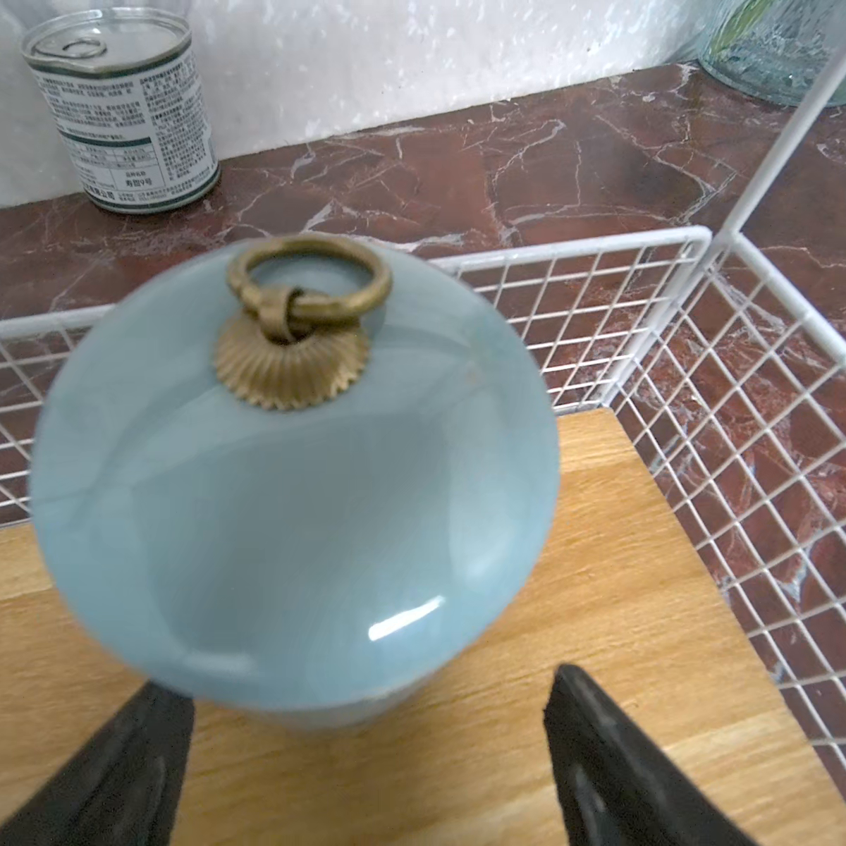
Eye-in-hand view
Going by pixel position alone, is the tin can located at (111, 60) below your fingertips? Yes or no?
No.
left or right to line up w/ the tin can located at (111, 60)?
Left.
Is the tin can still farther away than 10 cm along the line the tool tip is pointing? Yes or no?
Yes.
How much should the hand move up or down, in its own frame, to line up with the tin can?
Up by 12.7 cm.
